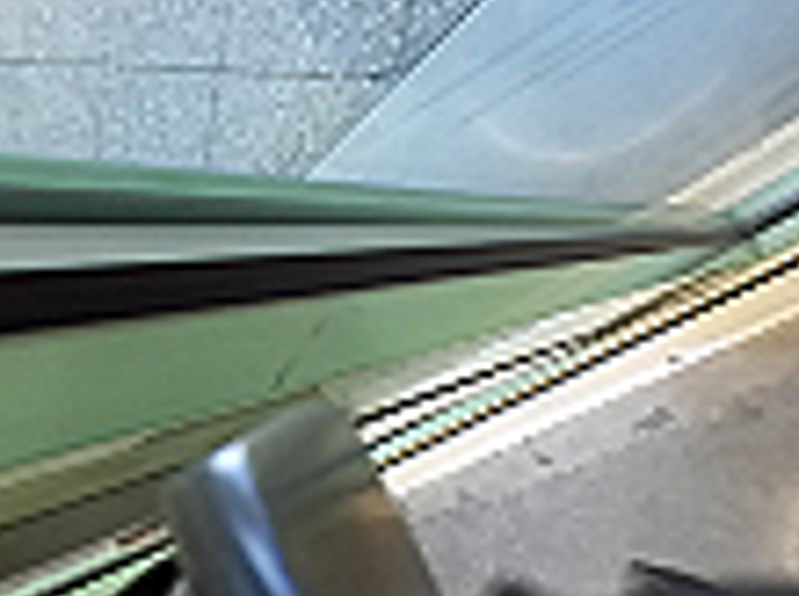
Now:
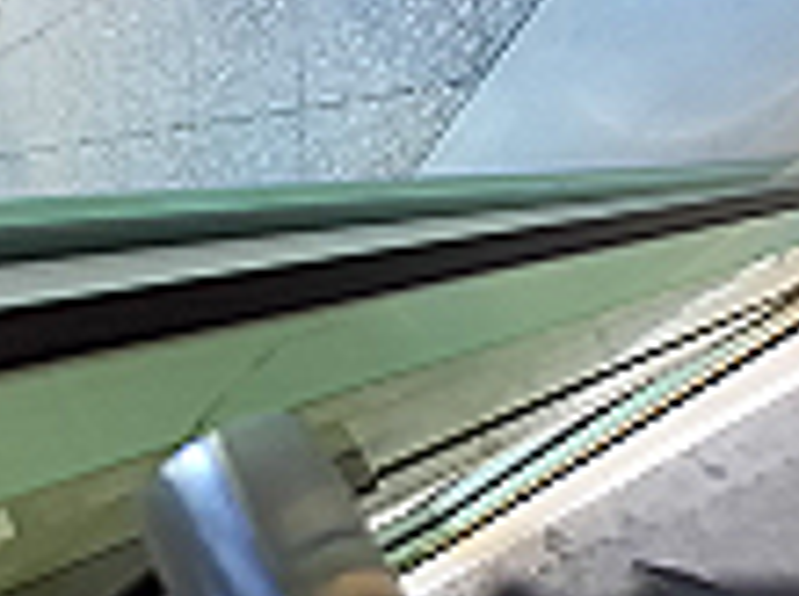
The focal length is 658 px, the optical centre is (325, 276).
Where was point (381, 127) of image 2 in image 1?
[297, 104]
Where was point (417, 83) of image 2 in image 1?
[338, 69]
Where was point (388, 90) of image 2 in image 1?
[309, 70]
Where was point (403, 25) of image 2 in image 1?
[334, 10]
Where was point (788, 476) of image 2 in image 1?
[600, 469]
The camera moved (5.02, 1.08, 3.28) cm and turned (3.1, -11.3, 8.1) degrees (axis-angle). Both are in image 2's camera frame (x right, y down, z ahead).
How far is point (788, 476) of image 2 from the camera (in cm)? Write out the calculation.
Same point in image 1: (600, 469)
Lens distortion: small
Without the rotation = (600, 469) rotated by (-3.1, 11.3, -8.1) degrees = (807, 477)
Disparity in x = 807 - 788 = 19 px
Pixels from centre = 807 - 325 = 482 px
Depth = (focal length * move right - pixels from centre * move ahead) / disparity = (658 * 5.02 - 482 * 3.28) / 19 = (3303.16 - 1580.96) / 19 = 1722.2 / 19 = 90.6 cm
